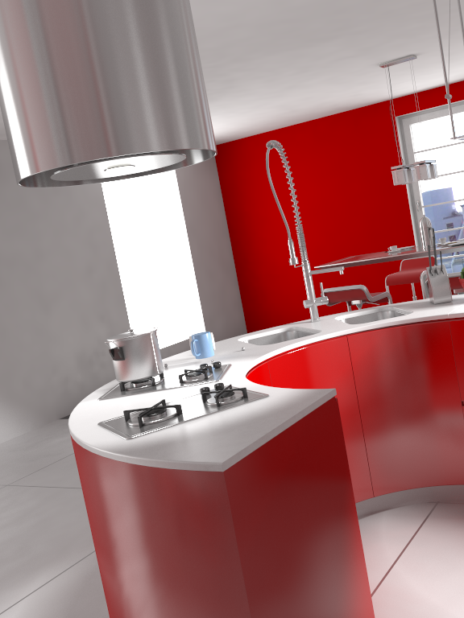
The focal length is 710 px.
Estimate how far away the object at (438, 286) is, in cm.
354.4
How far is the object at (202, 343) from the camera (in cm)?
311.5
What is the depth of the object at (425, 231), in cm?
612.8
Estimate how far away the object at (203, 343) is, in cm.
298.6
